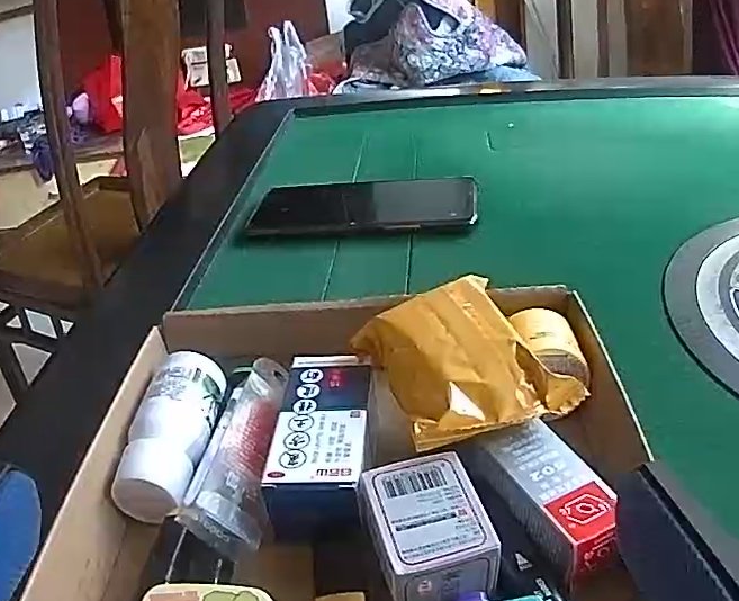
Looking at the green table located at (729, 188) and the dark blue carton located at (318, 430), what sits nearer the lens is the dark blue carton.
The white bottle located at (167, 436) has a depth from the camera of 26.0 centimeters.
In the comparison between the yellow padded bag located at (465, 362) and the surface at (380, 392), the closer to the camera is the yellow padded bag located at (465, 362).
The camera is separated from the surface at (609, 595) by 20.9 centimeters.
The distance between the lens and the surface at (137, 458) is 25.0 centimeters.
Of the surface at (358, 591) and the surface at (23, 251), nearest the camera position is the surface at (358, 591).
Checking the surface at (37, 453) against the surface at (472, 495), the farther from the camera turns out to be the surface at (37, 453).
The distance separating the white bottle located at (167, 436) and the green table located at (729, 188) is roughly 42.1 centimeters.
